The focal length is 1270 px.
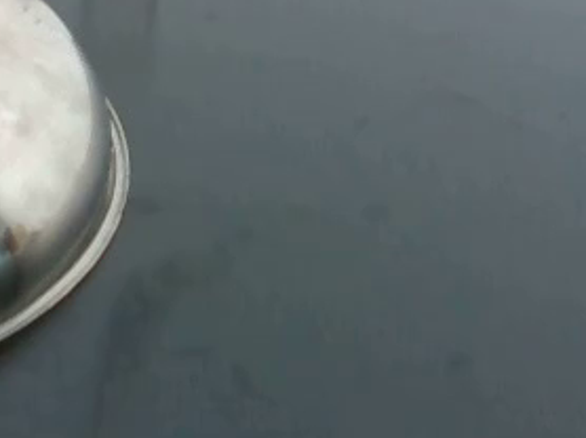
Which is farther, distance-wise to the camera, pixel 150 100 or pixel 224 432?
pixel 150 100

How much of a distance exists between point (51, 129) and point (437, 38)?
0.630 ft

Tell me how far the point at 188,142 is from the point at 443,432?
13.4cm

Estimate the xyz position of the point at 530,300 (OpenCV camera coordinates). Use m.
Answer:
(0.068, 0.023, 0.370)

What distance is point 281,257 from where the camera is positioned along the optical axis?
1.195ft

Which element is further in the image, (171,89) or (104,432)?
(171,89)

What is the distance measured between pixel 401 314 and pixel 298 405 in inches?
1.98

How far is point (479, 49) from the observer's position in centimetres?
48.4

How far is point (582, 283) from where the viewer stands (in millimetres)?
381

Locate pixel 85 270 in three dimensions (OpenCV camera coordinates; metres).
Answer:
(-0.055, 0.014, 0.338)

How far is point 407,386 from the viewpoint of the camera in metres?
0.33

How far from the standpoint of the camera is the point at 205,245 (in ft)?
1.19

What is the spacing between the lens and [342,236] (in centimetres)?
37.7

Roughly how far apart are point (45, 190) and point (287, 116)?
118 mm

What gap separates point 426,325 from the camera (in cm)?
35.2

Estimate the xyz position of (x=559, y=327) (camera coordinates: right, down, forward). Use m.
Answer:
(0.074, 0.031, 0.362)

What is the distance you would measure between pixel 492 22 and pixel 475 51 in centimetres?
2.7

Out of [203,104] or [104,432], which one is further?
[203,104]

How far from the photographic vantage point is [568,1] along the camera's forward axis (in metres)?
0.53

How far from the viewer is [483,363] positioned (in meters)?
0.34

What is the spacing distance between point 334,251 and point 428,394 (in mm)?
59
